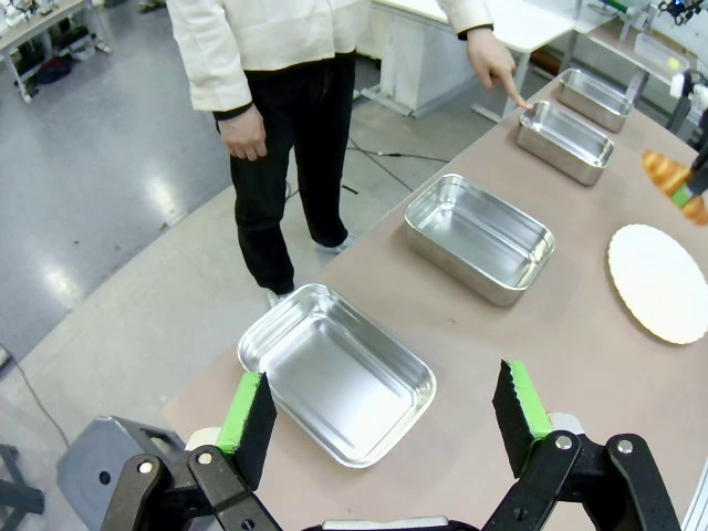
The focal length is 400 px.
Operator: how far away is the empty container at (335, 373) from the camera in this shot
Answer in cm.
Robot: 44.3 centimeters.
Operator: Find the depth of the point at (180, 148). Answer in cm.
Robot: 206.5 centimeters.
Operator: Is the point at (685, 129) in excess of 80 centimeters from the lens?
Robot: Yes.
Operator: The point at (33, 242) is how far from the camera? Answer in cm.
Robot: 168.9 centimeters.
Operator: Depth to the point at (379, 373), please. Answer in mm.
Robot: 440 millimeters.
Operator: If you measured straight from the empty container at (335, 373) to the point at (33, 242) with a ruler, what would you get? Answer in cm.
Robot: 214.6 centimeters.
